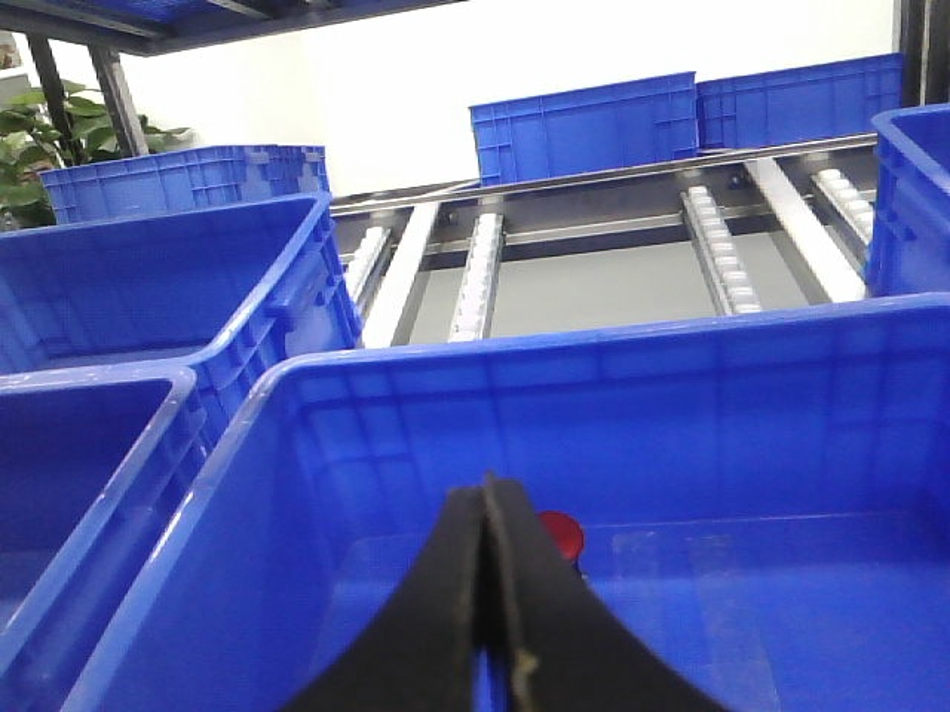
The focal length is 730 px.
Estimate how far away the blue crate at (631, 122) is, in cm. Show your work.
Physical span ≈ 42.3 cm
Edge pixels: (477, 147), (696, 113)
Span in the image = √((696 - 477)² + (147 - 113)²) = 222 px
Depth = focal length × physical span / span in the image = 730 × 42.3 / 222 = 139.1 cm
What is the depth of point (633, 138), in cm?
142.4
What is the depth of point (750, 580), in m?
0.468
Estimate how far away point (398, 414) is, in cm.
48.6
